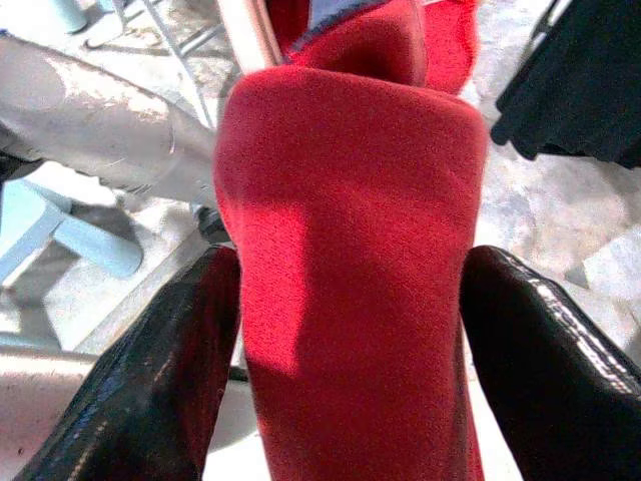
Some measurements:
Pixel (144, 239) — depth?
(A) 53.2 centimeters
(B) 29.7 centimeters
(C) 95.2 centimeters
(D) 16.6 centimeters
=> C
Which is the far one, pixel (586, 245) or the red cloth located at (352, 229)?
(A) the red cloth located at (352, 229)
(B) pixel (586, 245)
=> B
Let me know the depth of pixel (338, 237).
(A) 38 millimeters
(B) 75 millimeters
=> B
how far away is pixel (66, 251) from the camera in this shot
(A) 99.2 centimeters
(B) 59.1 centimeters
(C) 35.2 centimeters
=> A
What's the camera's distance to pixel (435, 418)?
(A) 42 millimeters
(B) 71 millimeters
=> B
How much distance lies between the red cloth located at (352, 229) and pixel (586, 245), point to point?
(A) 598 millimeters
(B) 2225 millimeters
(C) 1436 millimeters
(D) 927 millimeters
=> D
